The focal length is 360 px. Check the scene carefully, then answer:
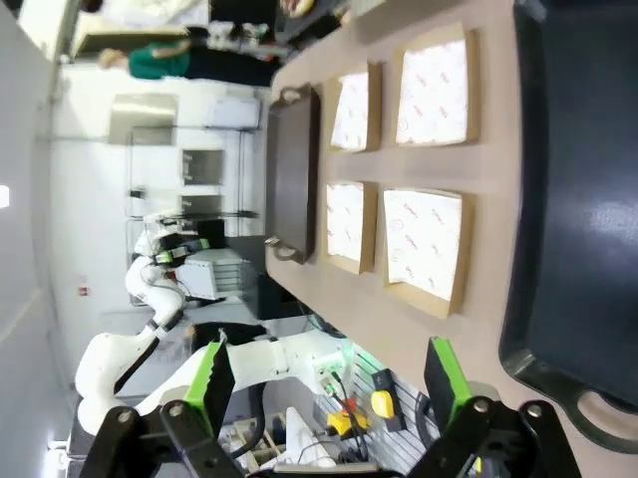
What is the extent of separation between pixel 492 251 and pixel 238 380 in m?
0.703

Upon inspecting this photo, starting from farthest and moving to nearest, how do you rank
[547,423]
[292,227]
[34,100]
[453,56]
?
1. [34,100]
2. [292,227]
3. [453,56]
4. [547,423]

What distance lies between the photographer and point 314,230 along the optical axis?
2.465 ft

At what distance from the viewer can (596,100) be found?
22.9 cm

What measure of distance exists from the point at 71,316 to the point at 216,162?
8.750 feet

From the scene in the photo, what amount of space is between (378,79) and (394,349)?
1.382 ft

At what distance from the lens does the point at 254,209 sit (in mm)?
4546

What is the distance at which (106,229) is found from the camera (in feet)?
12.237

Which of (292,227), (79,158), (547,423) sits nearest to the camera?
(547,423)

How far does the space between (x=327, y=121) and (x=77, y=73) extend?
4.261 metres

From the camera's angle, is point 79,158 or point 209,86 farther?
point 209,86

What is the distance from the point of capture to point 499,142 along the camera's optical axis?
342 millimetres

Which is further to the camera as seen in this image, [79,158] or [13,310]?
[79,158]

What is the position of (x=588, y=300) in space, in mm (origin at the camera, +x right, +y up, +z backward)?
(239, -47, -256)

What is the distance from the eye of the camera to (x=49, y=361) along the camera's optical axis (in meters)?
3.041

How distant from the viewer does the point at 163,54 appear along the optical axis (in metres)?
2.157

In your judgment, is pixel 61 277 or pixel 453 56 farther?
pixel 61 277

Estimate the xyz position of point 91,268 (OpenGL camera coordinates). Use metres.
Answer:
(-2.729, -0.243, -3.711)

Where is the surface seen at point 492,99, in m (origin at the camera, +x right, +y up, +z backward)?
(0.190, 0.164, -0.342)

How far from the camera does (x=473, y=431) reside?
0.254 ft

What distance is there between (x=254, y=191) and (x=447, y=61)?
4.255 metres

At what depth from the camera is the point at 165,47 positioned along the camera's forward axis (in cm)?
215.5

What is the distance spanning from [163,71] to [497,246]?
270.0 cm
